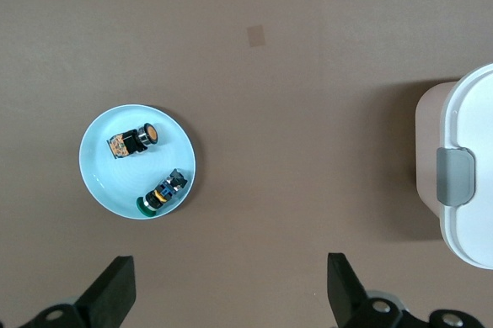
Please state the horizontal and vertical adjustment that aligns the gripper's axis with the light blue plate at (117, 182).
To line the gripper up with the light blue plate at (117, 182) in its own frame, it should move 214 millimetres left and 44 millimetres down.
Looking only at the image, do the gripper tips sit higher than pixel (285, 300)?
Yes.
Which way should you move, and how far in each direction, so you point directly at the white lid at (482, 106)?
The offset is 249 millimetres right and 79 millimetres up.
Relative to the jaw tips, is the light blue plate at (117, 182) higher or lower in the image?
In the image, the light blue plate at (117, 182) appears higher than the jaw tips.
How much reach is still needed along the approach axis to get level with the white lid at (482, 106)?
The white lid at (482, 106) is 182 millimetres ahead.
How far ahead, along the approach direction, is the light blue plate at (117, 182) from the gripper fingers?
About 367 millimetres.
